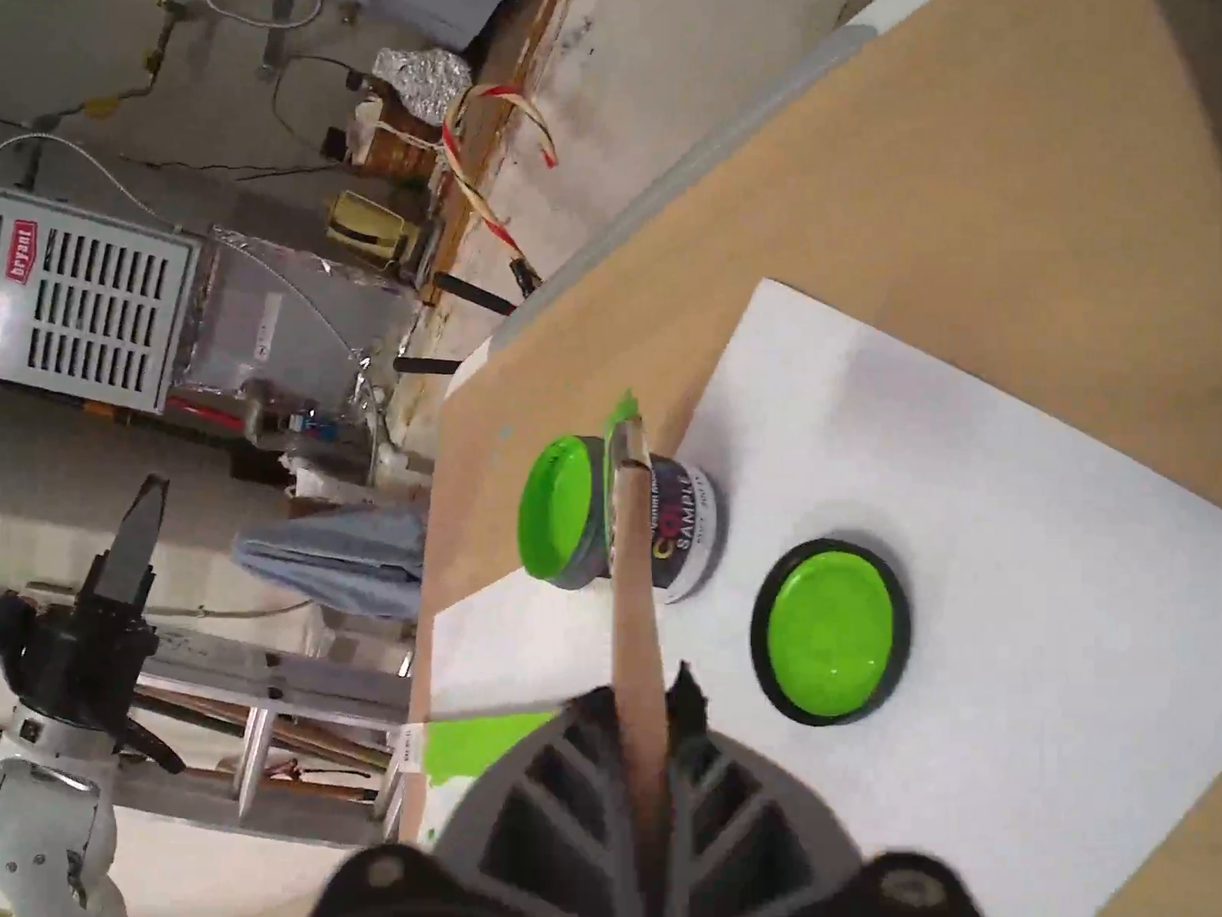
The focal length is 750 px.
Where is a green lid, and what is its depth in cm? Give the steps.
Position in the image: (833, 616)
Opposite edges: (830, 548), (830, 719)
Size in the image = 719 - 548 = 171 px
Actual size ≈ 6.7 cm
Distance from the camera = focal length * actual size / size in the image = 750 * 6.7 / 171 = 29.4 cm
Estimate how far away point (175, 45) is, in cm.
161.6
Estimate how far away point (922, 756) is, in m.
0.254
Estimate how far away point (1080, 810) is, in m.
0.207
